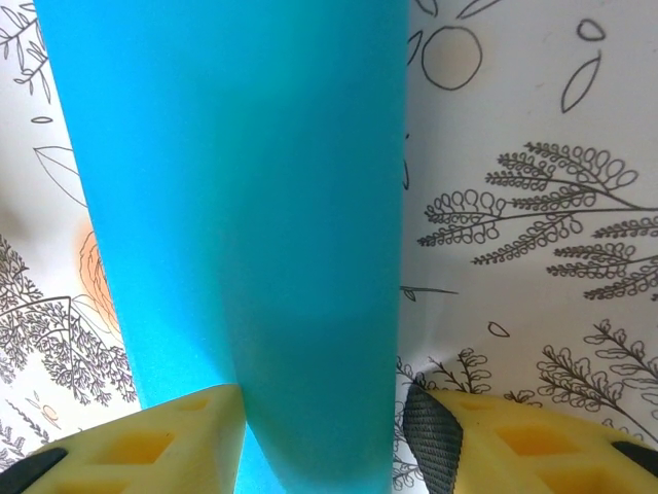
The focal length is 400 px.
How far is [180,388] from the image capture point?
0.367ft

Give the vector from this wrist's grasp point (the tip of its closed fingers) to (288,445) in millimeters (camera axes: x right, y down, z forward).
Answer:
(-12, 14, 7)

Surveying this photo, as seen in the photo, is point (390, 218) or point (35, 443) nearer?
point (390, 218)

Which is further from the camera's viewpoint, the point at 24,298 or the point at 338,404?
the point at 24,298

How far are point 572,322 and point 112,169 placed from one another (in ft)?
0.33

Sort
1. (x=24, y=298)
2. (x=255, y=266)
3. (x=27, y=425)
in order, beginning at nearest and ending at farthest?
(x=255, y=266) < (x=24, y=298) < (x=27, y=425)

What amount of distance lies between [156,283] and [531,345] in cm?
8.6

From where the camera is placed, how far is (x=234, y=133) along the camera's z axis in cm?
7.4

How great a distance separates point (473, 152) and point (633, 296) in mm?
35

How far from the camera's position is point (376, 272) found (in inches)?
3.04

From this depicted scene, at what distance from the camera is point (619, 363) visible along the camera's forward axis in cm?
7.0

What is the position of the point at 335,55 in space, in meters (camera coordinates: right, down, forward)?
(0.001, -0.030, 0.063)

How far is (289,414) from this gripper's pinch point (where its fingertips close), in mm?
12

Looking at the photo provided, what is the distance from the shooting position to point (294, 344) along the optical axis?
8.5 centimetres

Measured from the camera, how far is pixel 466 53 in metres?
0.06

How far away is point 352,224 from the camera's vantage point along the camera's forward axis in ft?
0.24

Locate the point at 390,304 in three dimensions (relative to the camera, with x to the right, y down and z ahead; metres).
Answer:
(0.012, 0.011, 0.080)

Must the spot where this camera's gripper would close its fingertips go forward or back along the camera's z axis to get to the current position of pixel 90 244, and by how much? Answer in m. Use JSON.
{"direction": "forward", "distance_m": 0.018}

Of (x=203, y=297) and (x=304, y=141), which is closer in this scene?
(x=304, y=141)

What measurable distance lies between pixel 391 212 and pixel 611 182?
0.04m

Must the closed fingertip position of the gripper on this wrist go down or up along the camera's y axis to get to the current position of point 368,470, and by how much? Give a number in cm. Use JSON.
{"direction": "down", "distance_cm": 1.9}

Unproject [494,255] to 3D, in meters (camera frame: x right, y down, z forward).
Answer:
(0.029, 0.002, 0.071)

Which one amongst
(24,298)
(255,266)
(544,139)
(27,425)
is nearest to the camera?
(544,139)

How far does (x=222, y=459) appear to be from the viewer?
0.245 ft

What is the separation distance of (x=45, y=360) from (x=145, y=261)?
0.08 m

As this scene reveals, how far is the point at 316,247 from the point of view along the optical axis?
0.250 feet
